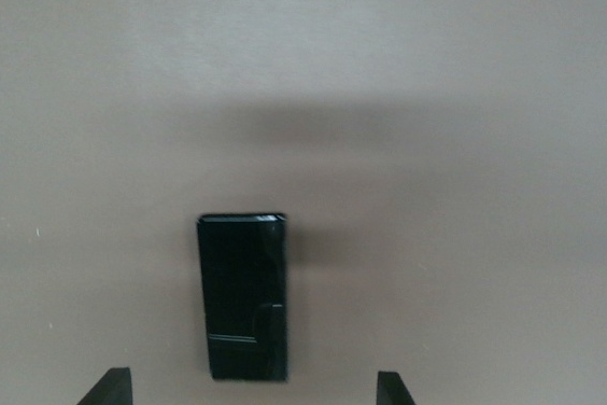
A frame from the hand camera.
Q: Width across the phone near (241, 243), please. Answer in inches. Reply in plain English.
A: The breadth of the phone near (241, 243) is about 2.7 inches.
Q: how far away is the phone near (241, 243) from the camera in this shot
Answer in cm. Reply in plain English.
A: The phone near (241, 243) appears at a camera distance of 33.7 centimeters.
